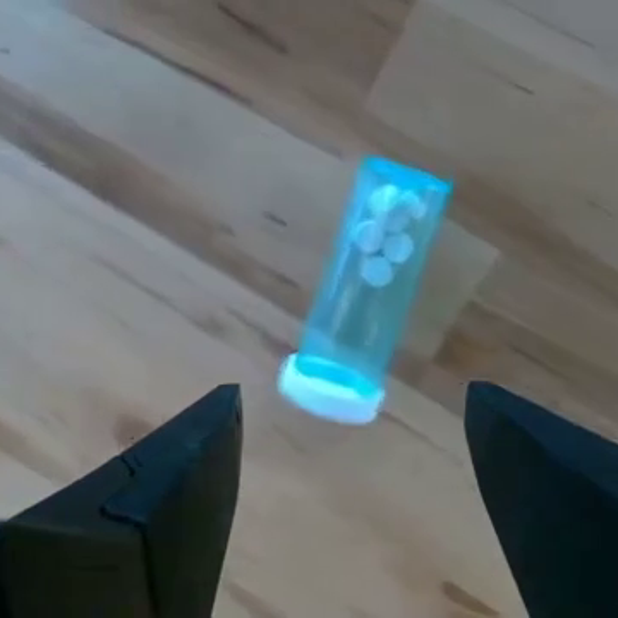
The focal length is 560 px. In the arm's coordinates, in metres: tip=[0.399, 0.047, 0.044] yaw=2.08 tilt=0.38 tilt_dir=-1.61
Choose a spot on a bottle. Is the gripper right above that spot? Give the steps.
Bottle: pixel (339, 366)
Spot straight below the gripper: (404, 351)
Offset right in the picture ~ -0.015 m
Offset up in the picture ~ -0.002 m
Picture right, in the arm's axes = (cos(yaw), sin(yaw)) = (cos(2.08), sin(2.08)) = (-0.487, 0.873)
Picture up, in the arm's axes = (-sin(yaw), cos(yaw)) = (-0.873, -0.487)
Move = offset right * picture right + offset up * picture up = -0.015 * (-0.487, 0.873) + (-0.002) * (-0.873, -0.487) = (0.009, -0.012) m
Goal = tip + move = (0.399, 0.047) + (0.009, -0.012) = (0.408, 0.035) m
Length of the move = sqrt(0.009**2 + (-0.012)**2) = 0.015 m
Lined up (within 0.02 m)? 0.015 < 0.02, so yes
